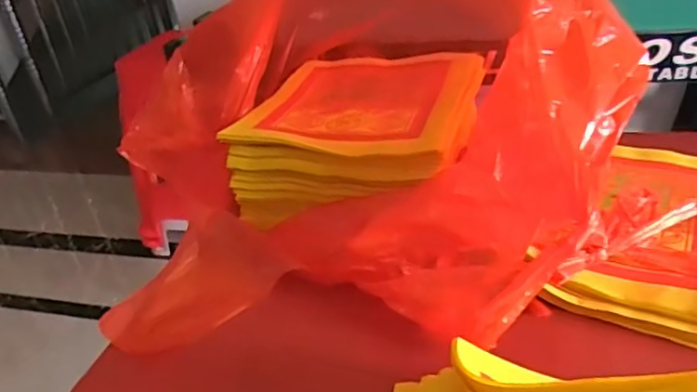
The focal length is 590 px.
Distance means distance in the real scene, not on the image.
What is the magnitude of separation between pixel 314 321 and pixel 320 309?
0.042ft

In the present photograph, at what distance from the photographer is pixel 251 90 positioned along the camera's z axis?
0.658 metres

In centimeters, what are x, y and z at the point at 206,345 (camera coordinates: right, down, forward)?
(-12.8, 13.5, 53.7)

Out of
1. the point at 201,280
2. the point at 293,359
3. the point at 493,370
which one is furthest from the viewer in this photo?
the point at 201,280

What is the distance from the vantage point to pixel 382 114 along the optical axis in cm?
63.6

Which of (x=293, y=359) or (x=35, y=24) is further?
(x=35, y=24)

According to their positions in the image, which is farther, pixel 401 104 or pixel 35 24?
pixel 35 24

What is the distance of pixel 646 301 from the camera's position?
1.562 ft

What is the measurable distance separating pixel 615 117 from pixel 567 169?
12.4cm

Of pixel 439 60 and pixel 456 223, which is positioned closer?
pixel 456 223

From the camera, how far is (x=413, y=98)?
0.657 m

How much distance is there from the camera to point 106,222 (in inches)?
95.58

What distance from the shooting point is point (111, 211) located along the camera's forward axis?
2.436 meters

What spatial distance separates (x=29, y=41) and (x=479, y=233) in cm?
237.5

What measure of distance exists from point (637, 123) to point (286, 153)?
4.082 feet

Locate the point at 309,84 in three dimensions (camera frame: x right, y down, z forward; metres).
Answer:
(-0.047, -0.136, 0.724)

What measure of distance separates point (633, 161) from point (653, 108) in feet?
3.168

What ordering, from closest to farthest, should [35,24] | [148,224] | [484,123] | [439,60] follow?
[484,123]
[439,60]
[148,224]
[35,24]

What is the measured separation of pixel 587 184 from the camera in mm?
425

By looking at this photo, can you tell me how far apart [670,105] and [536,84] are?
1.208 m

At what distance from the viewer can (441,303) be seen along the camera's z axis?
1.610 feet

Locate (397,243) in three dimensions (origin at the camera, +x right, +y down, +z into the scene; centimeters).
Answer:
(4.4, 4.3, 53.0)

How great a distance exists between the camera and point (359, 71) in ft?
2.430
